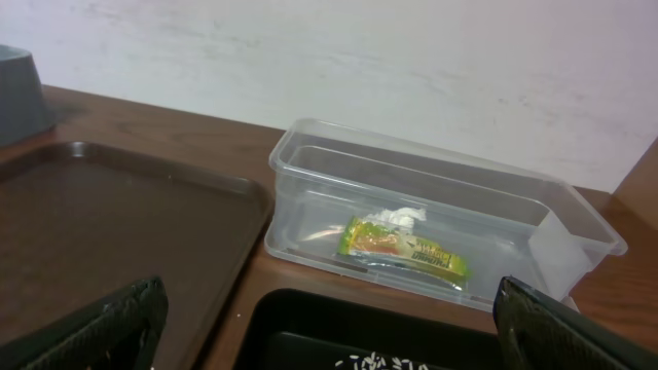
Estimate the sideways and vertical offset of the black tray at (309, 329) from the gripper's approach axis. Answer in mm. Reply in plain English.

The sideways and vertical offset from the gripper's axis to the black tray at (309, 329) is 13 mm to the left and 143 mm down.

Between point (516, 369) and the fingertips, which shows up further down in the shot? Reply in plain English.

Point (516, 369) is further down in the shot.

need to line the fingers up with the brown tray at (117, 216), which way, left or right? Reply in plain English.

To grasp the brown tray at (117, 216), the jaws have to slide left.

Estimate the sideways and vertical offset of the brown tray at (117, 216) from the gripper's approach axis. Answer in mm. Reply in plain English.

The in-plane displacement from the gripper axis to the brown tray at (117, 216) amounts to 216 mm to the left and 101 mm down.

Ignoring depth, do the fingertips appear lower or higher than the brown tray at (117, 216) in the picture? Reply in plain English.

The fingertips are lower in the picture.

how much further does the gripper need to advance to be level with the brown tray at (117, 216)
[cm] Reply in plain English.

The remaining forward travel before the fingers are even with the brown tray at (117, 216) is 22.3 cm.

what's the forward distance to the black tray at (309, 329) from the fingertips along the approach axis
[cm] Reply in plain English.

In the gripper's forward direction, the gap from the tips to the black tray at (309, 329) measures 12.0 cm.

